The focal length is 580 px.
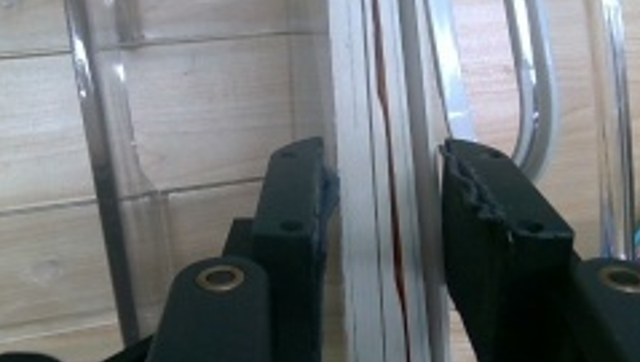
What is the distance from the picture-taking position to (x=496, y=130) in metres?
0.25

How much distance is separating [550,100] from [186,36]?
15.7 cm

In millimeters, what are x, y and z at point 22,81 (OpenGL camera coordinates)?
(-108, 36, -211)

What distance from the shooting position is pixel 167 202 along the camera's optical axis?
220 mm

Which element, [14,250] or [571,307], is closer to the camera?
[571,307]

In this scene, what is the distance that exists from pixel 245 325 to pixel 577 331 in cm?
4.0

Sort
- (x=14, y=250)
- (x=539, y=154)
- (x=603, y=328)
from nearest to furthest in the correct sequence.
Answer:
(x=603, y=328) → (x=539, y=154) → (x=14, y=250)

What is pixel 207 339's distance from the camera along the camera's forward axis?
0.06m

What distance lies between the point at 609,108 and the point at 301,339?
61 millimetres

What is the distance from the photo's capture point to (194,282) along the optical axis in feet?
0.24

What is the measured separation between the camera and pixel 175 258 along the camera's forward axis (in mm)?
219

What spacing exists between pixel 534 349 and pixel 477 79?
0.605 feet

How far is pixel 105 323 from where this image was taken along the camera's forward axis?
214 millimetres

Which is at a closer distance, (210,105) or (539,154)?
(539,154)

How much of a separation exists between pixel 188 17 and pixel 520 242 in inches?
7.13

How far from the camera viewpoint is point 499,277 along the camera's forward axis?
0.08 metres

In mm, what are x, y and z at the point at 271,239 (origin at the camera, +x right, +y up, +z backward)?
(-6, -8, -78)

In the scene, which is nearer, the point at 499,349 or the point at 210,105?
the point at 499,349

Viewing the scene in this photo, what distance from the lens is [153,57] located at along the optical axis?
22.1 cm

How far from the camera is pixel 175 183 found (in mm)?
221

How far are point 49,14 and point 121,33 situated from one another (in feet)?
0.09

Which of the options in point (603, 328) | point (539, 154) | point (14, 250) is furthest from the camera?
point (14, 250)

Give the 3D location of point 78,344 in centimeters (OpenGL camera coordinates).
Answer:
(-8.8, -6.0, -21.2)
